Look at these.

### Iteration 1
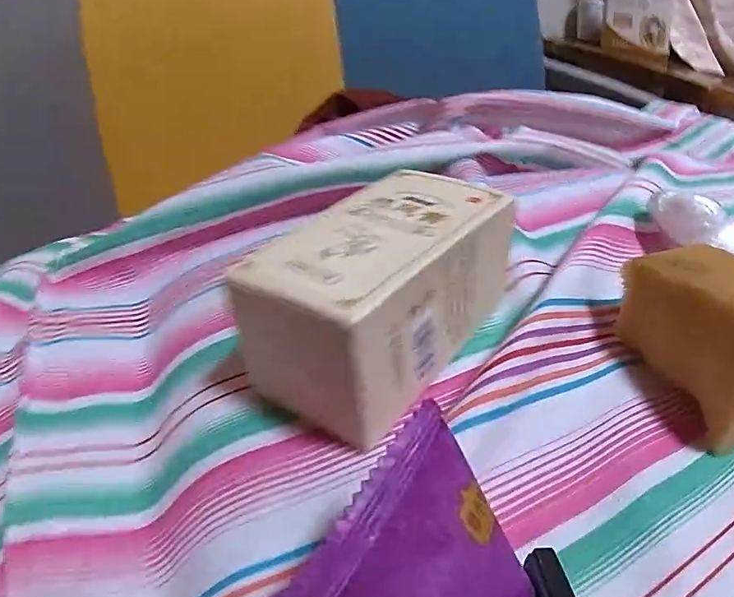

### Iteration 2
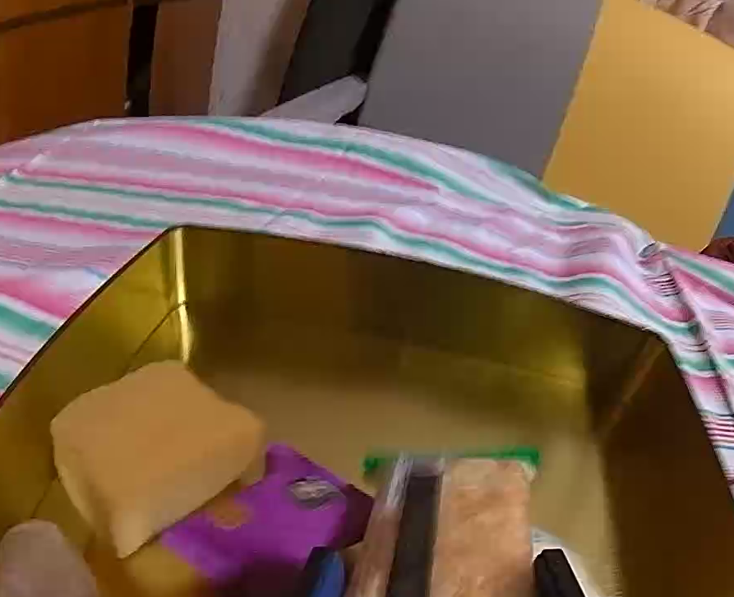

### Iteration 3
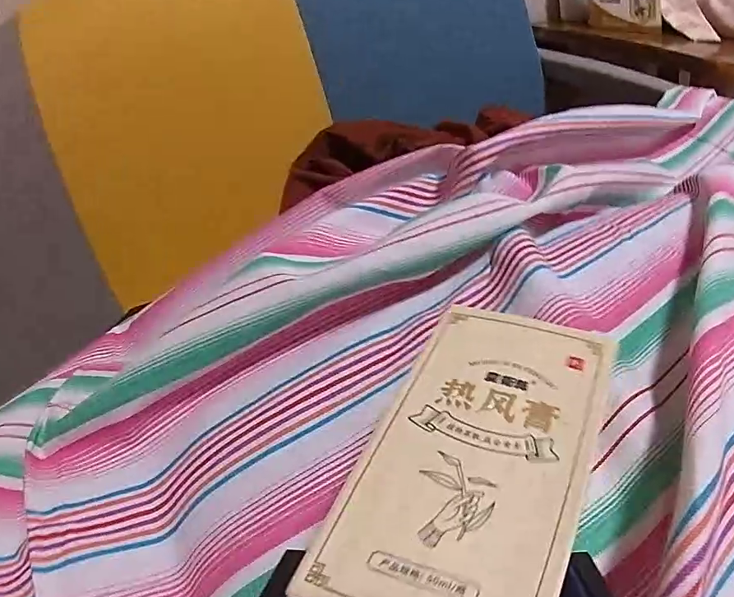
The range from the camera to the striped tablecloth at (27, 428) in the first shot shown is 6.5 inches.
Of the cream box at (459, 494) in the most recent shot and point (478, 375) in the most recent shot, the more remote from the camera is point (478, 375) in the most recent shot.
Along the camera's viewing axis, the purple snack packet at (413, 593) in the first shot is 2.7 inches out.
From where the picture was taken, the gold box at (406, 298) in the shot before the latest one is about 10.4 inches away.
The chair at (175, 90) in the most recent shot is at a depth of 24.6 inches.
